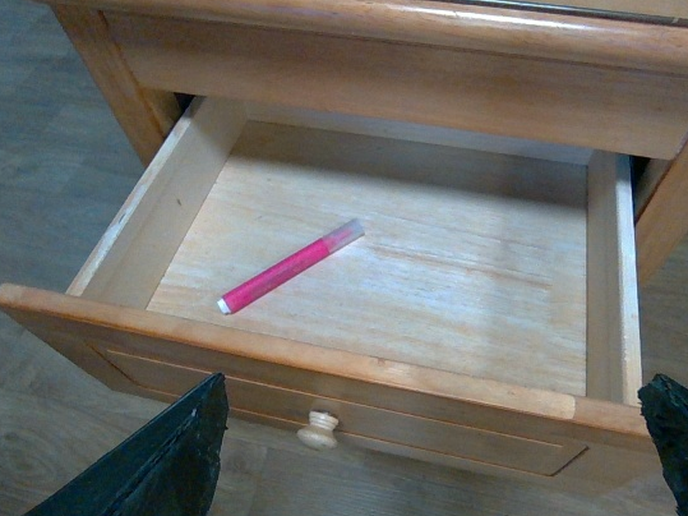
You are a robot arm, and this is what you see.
From the end effector fingertips to the marker at 291,267 it is 311 millimeters.
From the end effector fingertips to the drawer at 360,371 it is 155 millimeters.
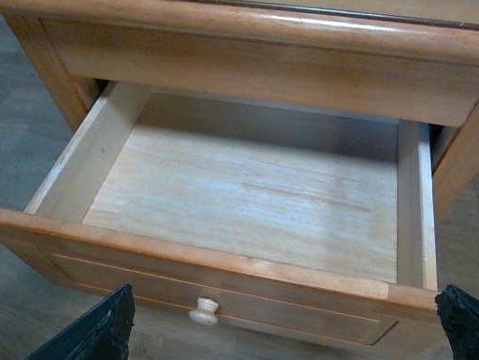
From the end effector fingertips to the drawer at 211,261 it is 158 millimeters.
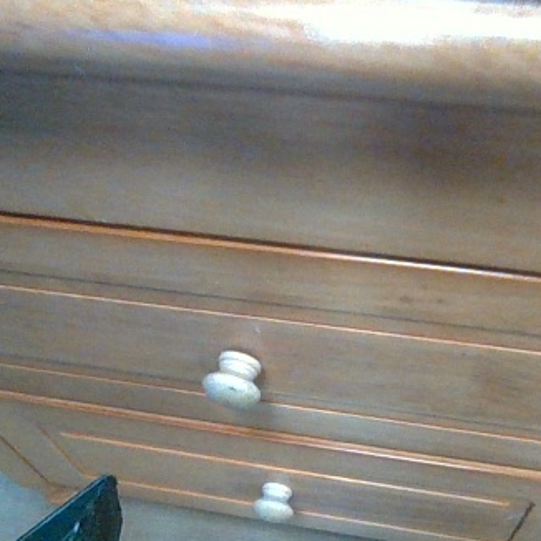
From the end effector fingertips to the smaller-looking knob at 274,505 it is 300 millimeters.
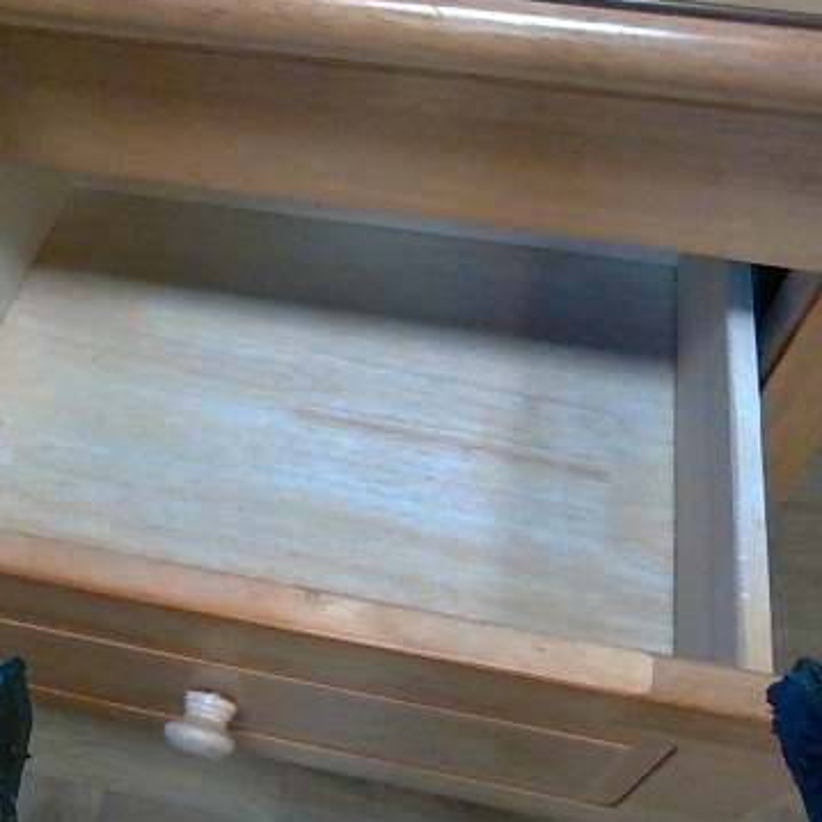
From the end effector fingertips to the small round knob at 200,722 it is 216 millimeters.
